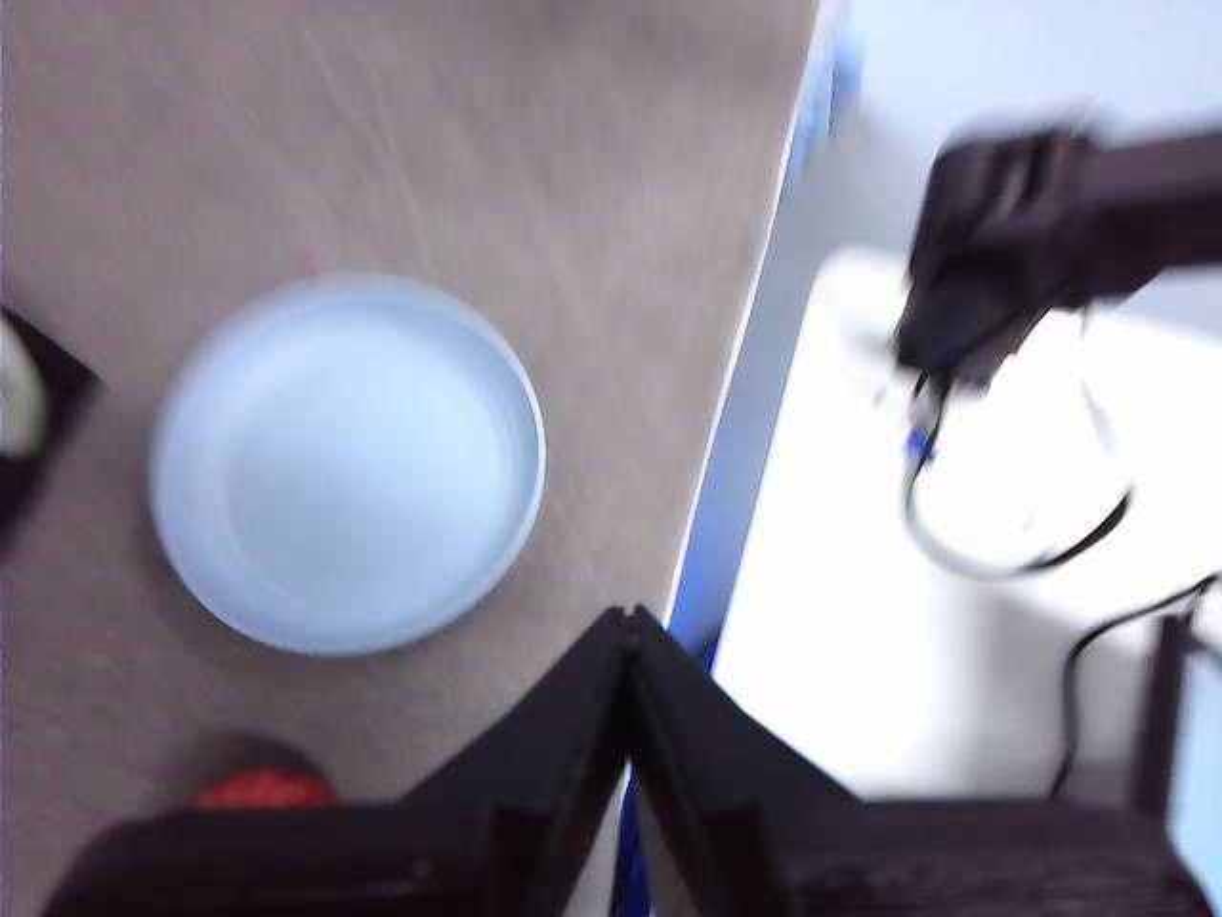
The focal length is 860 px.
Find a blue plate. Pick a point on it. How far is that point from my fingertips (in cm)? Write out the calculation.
Where the fingertips would meet: pixel (632, 668), depth ~ 12.3 cm
Blue plate: pixel (348, 463), depth ~ 46.7 cm
Forward = object depth - fingertip depth = 46.7 - 12.3 = 34.4 cm
Right of the fingertips ~ -15.0 cm
Down from the fingertips ~ -2.8 cm
Straight-line distance = sqrt(forward**2 + right**2 + down**2) = sqrt(34.4**2 + (-15.0)**2 + (-2.8)**2) = 37.6 cm
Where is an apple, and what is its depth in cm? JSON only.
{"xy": [258, 786], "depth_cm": 39.0}
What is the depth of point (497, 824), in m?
0.057
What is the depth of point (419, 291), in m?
0.476
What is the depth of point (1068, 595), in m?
0.491
